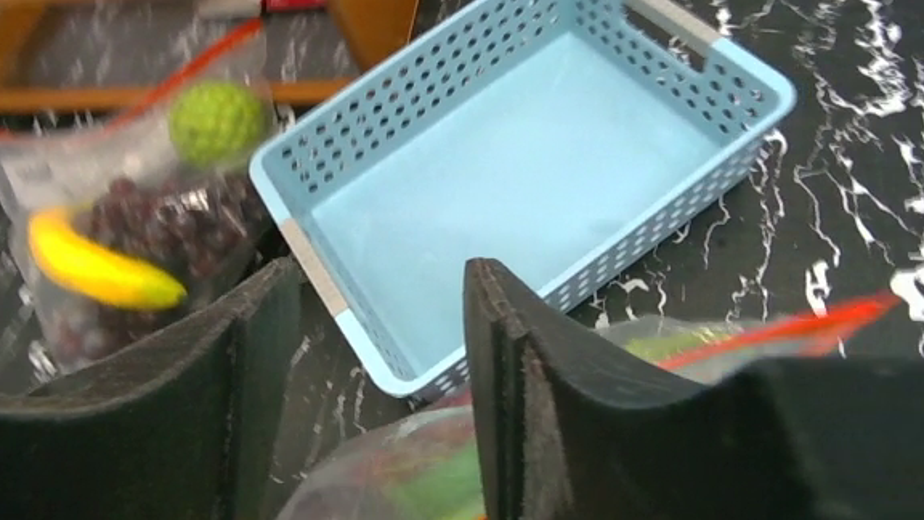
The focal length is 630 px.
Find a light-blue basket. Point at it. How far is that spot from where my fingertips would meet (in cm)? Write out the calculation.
Where the fingertips would meet: pixel (380, 269), depth ≈ 14.9 cm
Light-blue basket: pixel (536, 137), depth ≈ 48.9 cm
Forward = object depth − fingertip depth = 48.9 − 14.9 = 34.0 cm
Right of the fingertips ≈ 10.2 cm
Down from the fingertips ≈ -6.4 cm
Distance = √(forward² + right² + down²) = √(34.0² + 10.2² + (-6.4)²) = 36.1 cm
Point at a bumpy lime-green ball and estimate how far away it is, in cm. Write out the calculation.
Location: (218, 119)
Opposite edges: (170, 137), (262, 102)
Size in the image = √((262 − 170)² + (137 − 102)²) = 98 px
Real size ≈ 7.7 cm
Distance = focal length × real size ÷ size in the image = 630 × 7.7 ÷ 98 = 49.5 cm
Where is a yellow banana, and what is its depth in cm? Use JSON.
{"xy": [77, 264], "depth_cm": 43.1}
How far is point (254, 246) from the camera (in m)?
0.475
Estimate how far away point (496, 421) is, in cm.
10.4
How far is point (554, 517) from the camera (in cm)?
6.8
